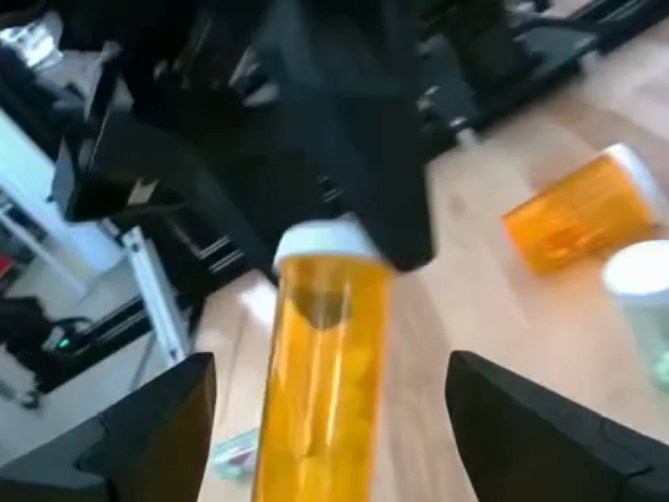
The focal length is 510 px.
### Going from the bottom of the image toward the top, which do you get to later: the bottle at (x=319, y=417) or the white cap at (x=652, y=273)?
the white cap

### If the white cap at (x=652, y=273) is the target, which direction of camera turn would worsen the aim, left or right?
left

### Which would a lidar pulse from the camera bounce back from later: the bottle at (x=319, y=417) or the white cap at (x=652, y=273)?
the white cap

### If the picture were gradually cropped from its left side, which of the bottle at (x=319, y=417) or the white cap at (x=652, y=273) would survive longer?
the white cap

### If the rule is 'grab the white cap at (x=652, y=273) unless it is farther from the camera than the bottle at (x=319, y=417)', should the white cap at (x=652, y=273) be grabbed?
no

